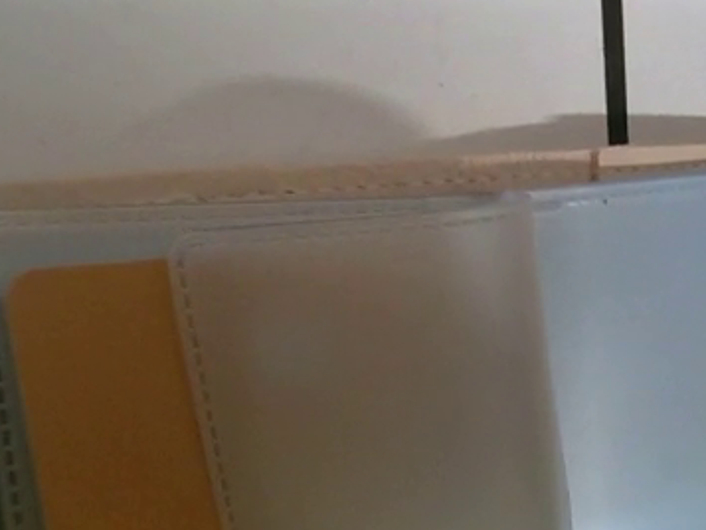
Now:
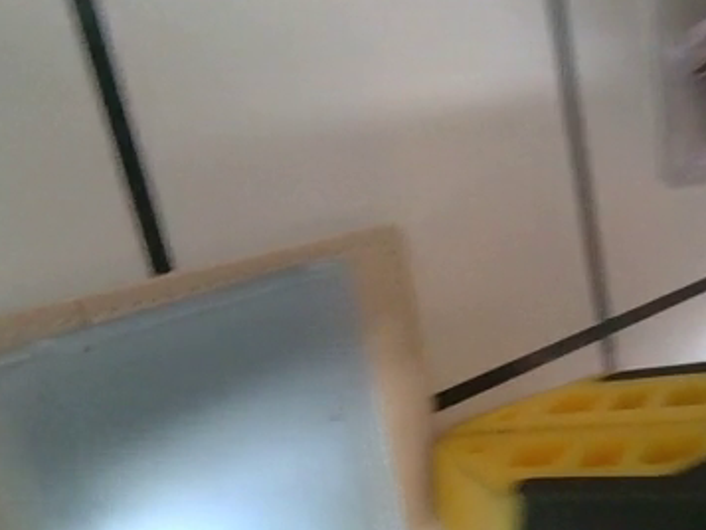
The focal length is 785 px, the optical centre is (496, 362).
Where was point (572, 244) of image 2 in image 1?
out of view
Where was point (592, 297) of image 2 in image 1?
out of view
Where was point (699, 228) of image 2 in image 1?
out of view
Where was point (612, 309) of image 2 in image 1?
out of view
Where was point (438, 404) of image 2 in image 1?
out of view
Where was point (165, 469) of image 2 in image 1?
[627, 351]
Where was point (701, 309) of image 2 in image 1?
out of view
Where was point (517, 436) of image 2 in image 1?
out of view
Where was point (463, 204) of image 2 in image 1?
out of view
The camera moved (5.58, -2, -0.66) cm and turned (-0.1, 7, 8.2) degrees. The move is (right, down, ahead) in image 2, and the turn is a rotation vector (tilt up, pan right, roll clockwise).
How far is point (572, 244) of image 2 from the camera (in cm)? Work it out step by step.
Match in image 1: out of view, so can't triangulate
Estimated depth ≈ 18.4 cm
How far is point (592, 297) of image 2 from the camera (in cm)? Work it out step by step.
Match in image 1: out of view, so can't triangulate
Estimated depth ≈ 19.0 cm
